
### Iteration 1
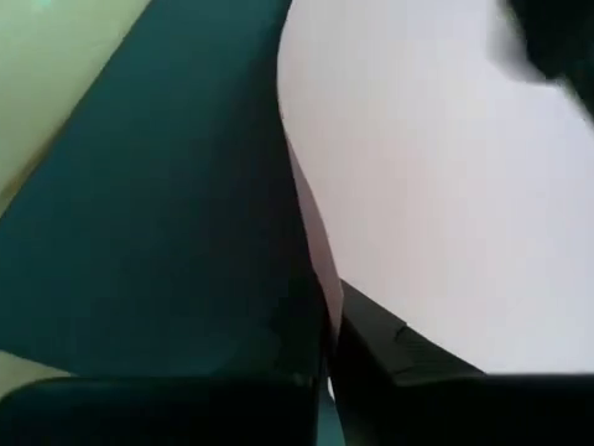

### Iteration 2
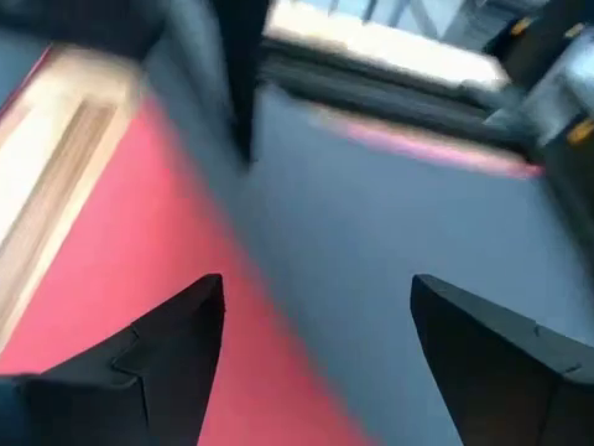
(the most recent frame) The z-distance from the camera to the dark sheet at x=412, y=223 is 25.8 cm.
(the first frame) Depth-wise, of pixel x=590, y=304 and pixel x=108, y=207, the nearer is pixel x=108, y=207.
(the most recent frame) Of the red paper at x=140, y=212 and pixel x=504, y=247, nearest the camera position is the red paper at x=140, y=212.
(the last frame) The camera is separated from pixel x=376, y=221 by 25.1 cm.
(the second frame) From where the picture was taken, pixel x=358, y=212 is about 25.2 cm away.
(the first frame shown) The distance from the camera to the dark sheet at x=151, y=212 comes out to 10.3 cm.
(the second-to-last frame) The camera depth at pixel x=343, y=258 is 13.8 cm.
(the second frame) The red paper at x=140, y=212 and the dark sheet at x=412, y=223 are 16.3 cm apart.
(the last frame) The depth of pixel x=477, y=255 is 25.4 cm.
